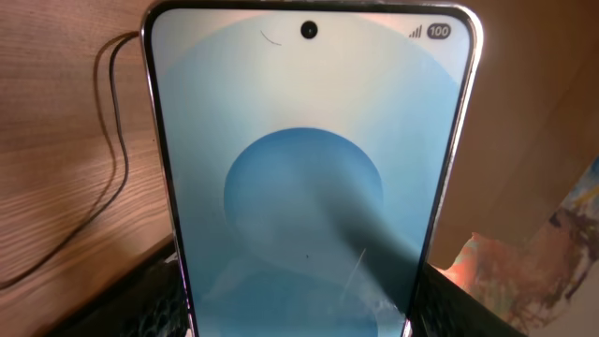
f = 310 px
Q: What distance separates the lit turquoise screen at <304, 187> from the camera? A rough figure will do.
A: 8 cm, roughly.
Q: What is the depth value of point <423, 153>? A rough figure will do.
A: That's 7 cm.
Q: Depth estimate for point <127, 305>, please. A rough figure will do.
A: Around 7 cm.
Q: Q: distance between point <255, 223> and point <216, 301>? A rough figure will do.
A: About 3 cm, straight-line.
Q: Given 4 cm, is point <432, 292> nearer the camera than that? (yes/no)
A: No.
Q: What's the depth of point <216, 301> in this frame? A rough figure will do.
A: Point <216, 301> sits about 9 cm away.
